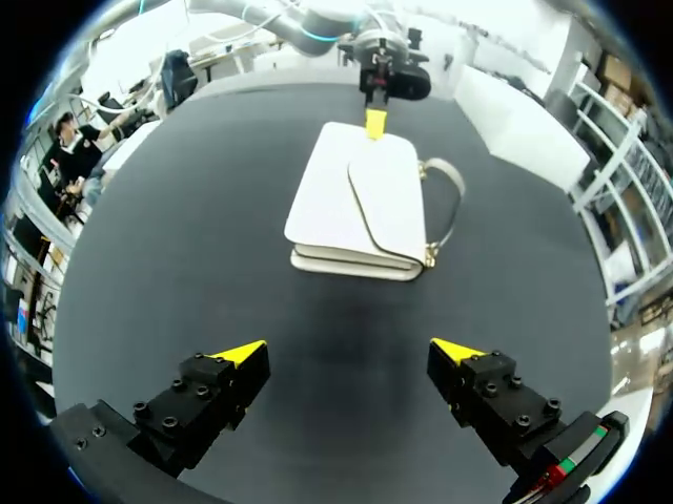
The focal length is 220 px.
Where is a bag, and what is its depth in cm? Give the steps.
Location: (337, 205)
Edge pixels: (295, 193), (423, 207)
Apparent size = sqrt((423 - 295)**2 + (207 - 193)**2) = 129 px
Actual size ~ 12.8 cm
Depth = focal length * actual size / apparent size = 220 * 12.8 / 129 = 21.8 cm
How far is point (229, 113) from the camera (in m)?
0.410
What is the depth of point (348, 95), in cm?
46.2
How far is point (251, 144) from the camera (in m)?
0.339
